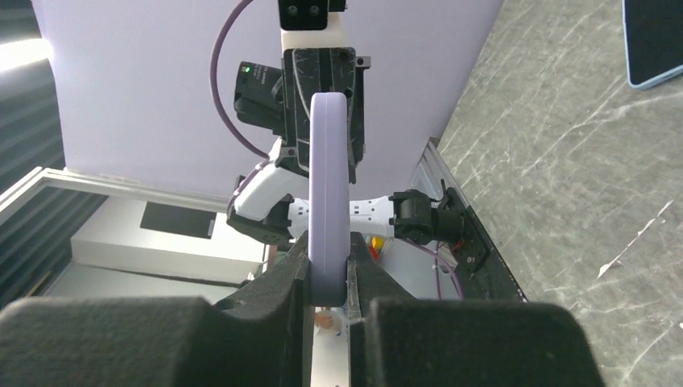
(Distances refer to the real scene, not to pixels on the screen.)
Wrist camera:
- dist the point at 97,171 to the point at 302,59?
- Around 82.9 centimetres.
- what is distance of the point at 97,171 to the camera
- I'd say 86.9 centimetres.
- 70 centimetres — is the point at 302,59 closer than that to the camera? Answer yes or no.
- yes
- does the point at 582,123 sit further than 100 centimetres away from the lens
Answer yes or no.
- no
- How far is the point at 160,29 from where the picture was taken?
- Roughly 70.4 centimetres from the viewpoint.
